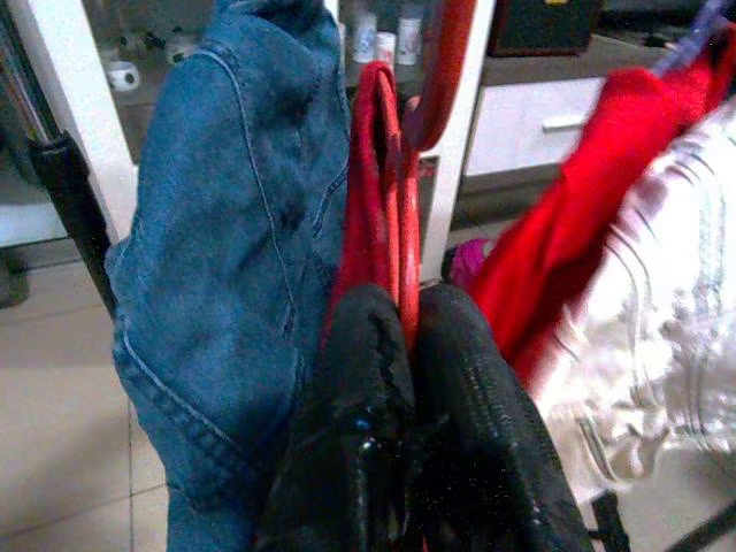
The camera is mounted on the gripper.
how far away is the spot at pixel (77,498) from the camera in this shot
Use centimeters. 81.2
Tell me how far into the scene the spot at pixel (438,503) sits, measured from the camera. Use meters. 0.061
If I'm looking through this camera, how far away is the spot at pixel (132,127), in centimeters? 75.8
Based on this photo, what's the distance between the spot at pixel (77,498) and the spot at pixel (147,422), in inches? 32.0
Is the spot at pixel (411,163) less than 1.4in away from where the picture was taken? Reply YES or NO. NO
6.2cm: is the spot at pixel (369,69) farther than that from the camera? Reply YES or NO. YES
